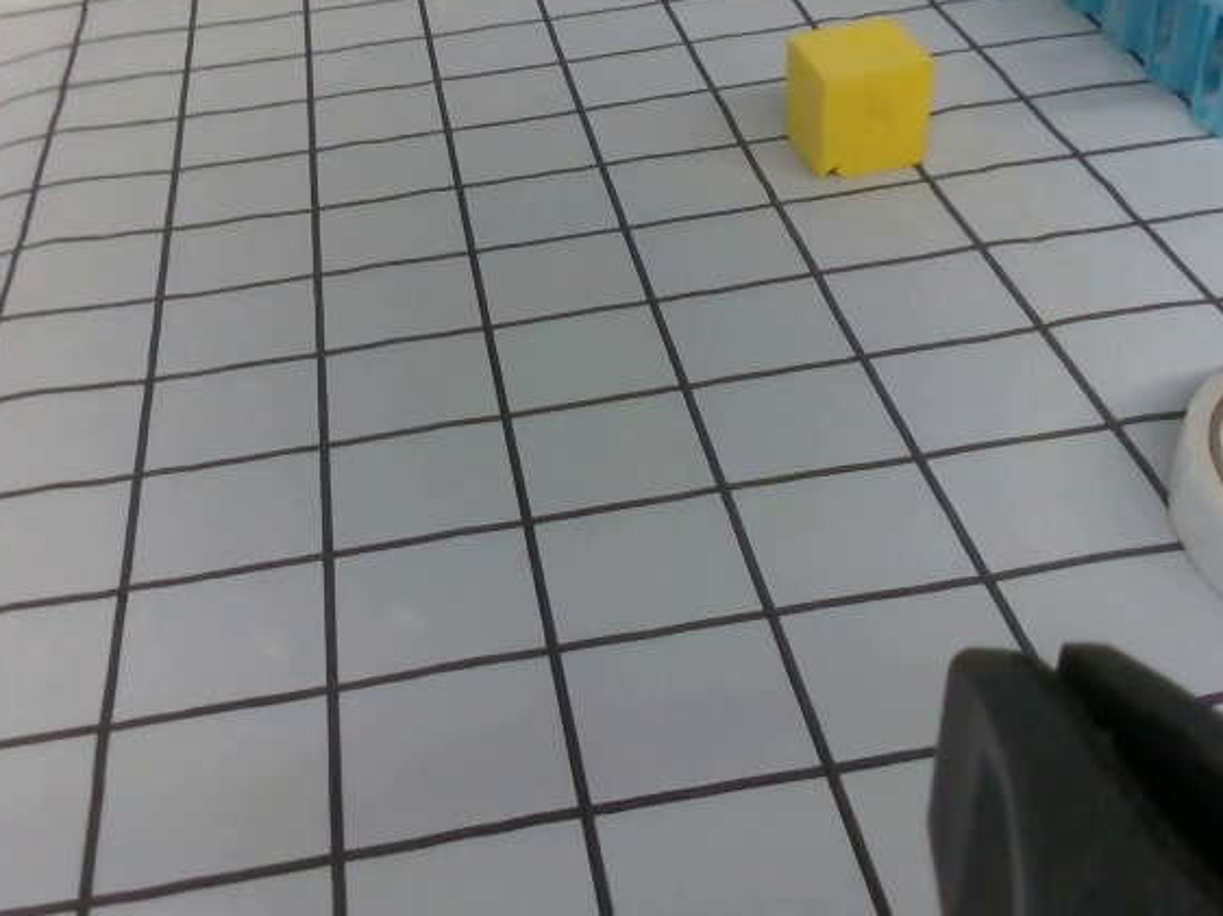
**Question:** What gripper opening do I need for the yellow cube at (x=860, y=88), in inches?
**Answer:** roughly 1.9 in

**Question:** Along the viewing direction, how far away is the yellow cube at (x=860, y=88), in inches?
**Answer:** Around 17.4 in.

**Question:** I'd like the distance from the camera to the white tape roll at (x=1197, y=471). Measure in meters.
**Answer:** That's 0.310 m.

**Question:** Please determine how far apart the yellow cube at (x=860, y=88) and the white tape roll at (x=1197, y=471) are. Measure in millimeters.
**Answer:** Looks like 184 mm.

